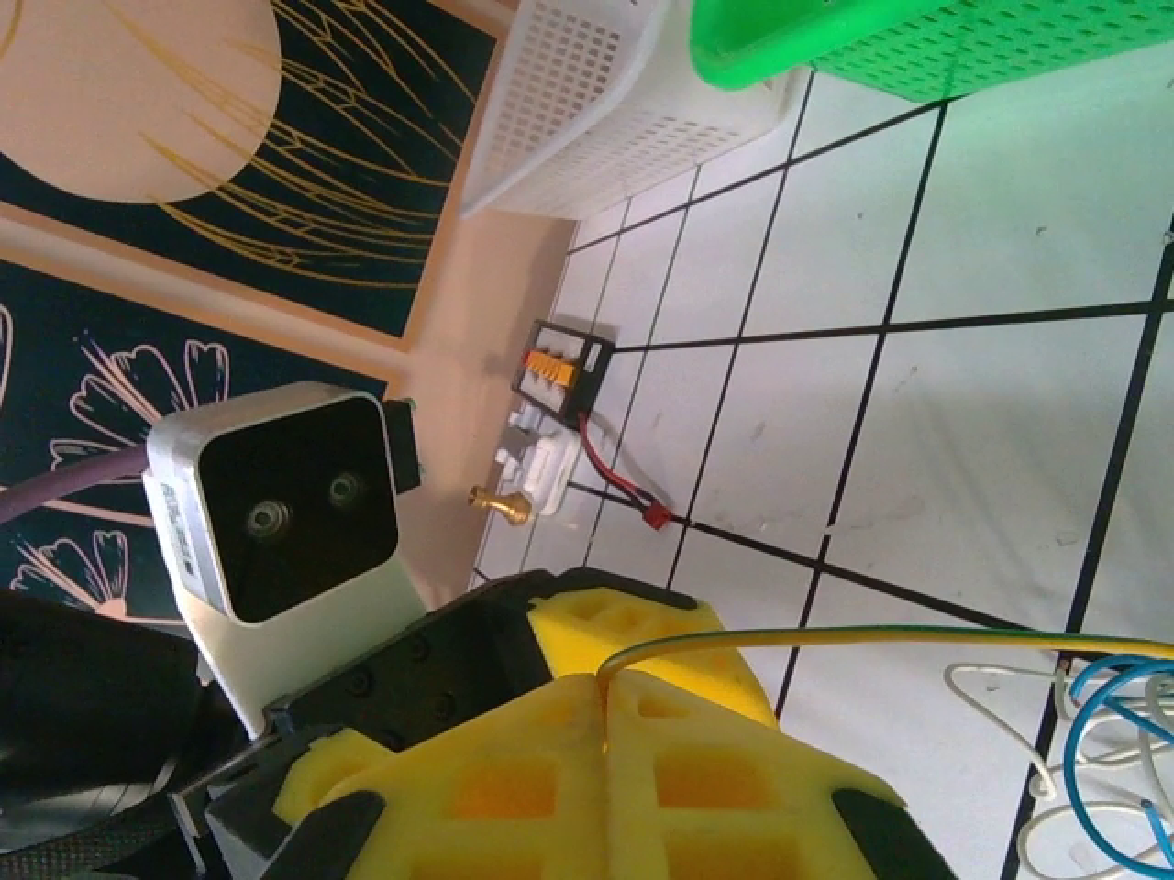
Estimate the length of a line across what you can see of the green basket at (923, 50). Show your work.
Physical size ≈ 14.8 cm
Edges: (692, 50), (1125, 50)
Apparent size = 1125 - 692 = 433 px
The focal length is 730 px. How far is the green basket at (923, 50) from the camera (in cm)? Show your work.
Distance from the camera = focal length × physical size / apparent size = 730 × 14.8 / 433 = 25.0 cm
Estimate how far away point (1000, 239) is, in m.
0.256
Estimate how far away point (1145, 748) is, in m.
0.178
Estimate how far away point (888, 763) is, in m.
0.239
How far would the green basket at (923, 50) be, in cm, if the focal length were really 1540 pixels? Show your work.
Distance from the camera = focal length × physical size / apparent size = 1540 × 14.8 / 433 = 52.6 cm
